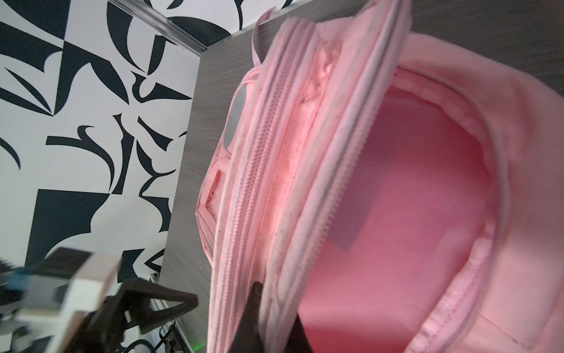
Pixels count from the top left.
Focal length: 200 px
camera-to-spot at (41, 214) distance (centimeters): 47.6
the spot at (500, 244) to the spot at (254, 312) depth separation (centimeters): 8.4
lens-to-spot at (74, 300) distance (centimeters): 14.6
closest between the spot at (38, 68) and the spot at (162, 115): spot at (38, 68)
